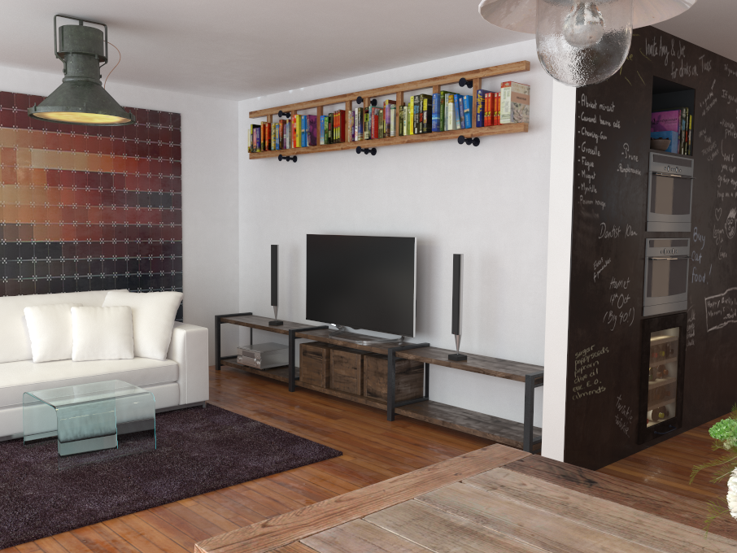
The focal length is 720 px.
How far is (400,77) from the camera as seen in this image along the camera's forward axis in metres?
5.30

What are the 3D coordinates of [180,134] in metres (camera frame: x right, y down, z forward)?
(-1.68, -1.27, 6.51)

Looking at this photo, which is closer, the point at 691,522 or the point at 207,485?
the point at 691,522

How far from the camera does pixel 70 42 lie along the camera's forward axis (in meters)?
4.07

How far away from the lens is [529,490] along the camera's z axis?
1.69 meters

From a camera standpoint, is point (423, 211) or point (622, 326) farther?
point (423, 211)

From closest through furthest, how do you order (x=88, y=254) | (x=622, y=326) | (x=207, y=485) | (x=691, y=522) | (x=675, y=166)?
1. (x=691, y=522)
2. (x=207, y=485)
3. (x=622, y=326)
4. (x=675, y=166)
5. (x=88, y=254)

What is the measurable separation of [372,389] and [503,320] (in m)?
1.14

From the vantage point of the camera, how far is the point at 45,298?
5.14 metres

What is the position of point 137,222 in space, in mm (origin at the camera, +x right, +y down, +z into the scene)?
(-1998, -467, 6287)

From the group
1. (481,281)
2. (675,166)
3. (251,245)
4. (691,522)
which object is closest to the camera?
(691,522)

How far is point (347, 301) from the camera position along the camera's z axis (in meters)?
5.54

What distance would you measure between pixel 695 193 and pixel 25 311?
449cm

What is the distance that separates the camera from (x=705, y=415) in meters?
4.97

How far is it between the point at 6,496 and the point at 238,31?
286 centimetres

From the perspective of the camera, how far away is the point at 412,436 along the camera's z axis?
4.62m

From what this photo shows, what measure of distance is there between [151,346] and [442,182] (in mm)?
2314

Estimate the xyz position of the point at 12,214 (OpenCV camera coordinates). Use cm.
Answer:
(-273, -48, 561)

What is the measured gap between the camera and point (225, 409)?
527cm

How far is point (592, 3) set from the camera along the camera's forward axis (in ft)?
3.92

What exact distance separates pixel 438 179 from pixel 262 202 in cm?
218

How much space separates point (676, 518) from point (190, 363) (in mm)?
4066

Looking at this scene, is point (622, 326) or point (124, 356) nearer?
point (622, 326)
